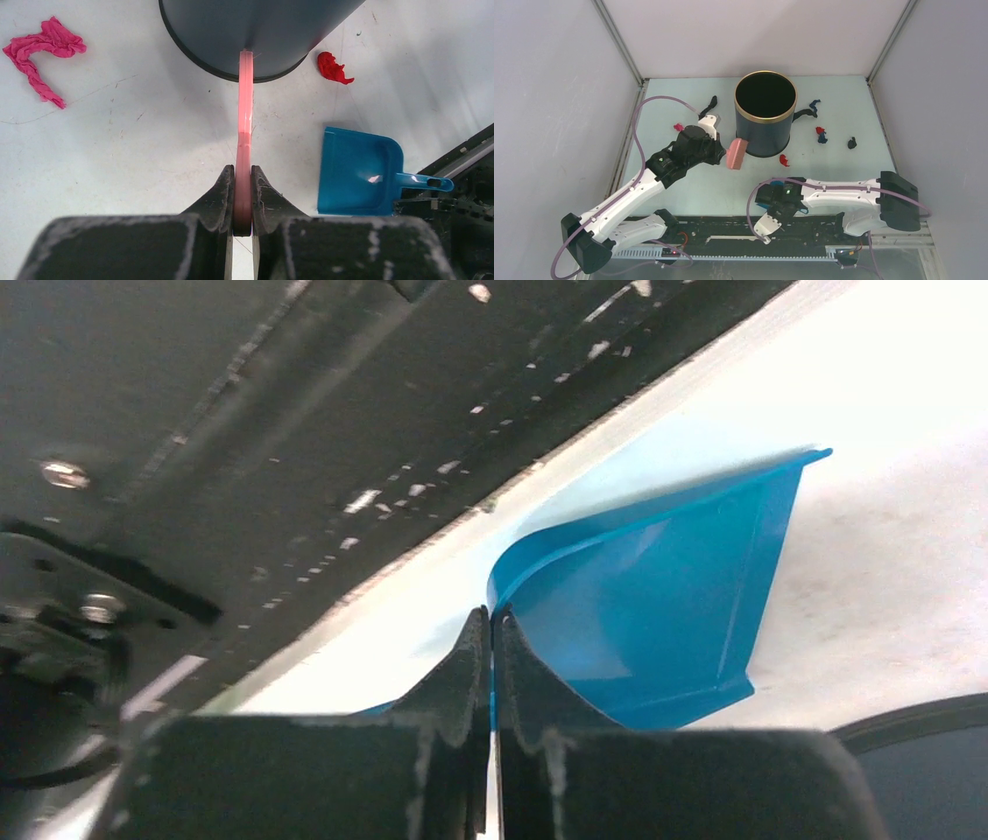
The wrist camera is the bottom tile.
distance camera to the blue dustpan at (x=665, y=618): 7.6 inches
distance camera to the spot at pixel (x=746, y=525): 6.7 inches
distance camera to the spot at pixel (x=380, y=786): 1.2 inches
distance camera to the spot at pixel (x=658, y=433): 5.9 inches
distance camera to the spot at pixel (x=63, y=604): 7.3 inches
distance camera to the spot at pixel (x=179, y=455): 5.7 inches
